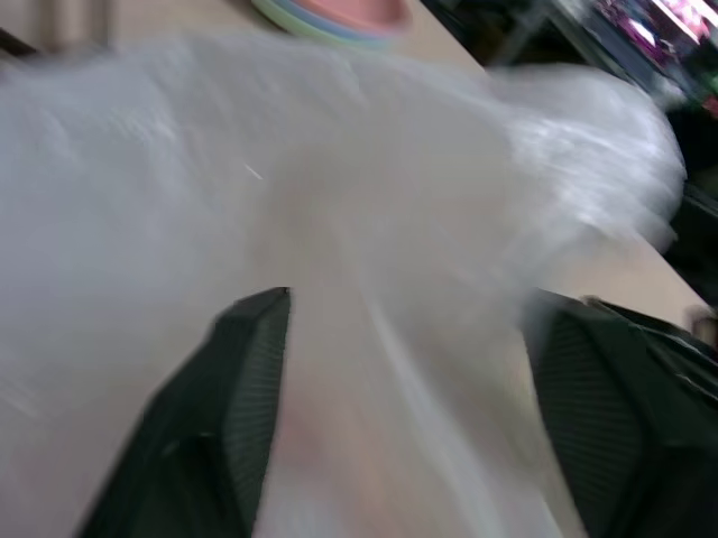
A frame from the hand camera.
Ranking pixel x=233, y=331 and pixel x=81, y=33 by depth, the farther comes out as pixel x=81, y=33.
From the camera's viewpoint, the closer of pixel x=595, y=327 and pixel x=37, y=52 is pixel x=595, y=327.
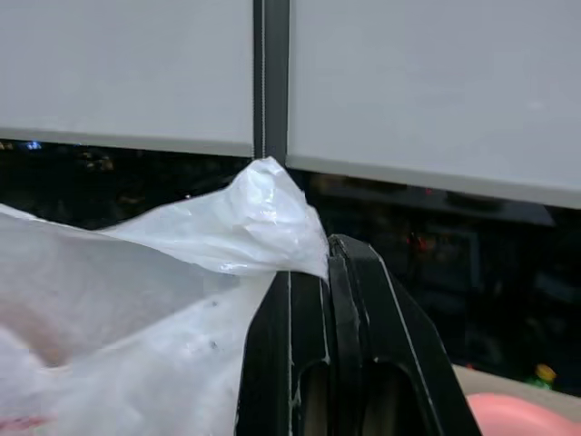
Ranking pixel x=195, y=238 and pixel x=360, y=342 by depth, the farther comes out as pixel x=195, y=238.
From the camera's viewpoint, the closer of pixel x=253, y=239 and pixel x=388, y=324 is pixel x=388, y=324.
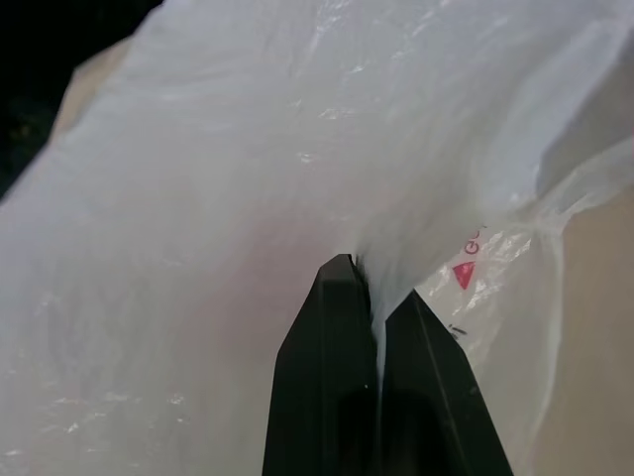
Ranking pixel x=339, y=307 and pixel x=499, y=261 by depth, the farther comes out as pixel x=499, y=261.
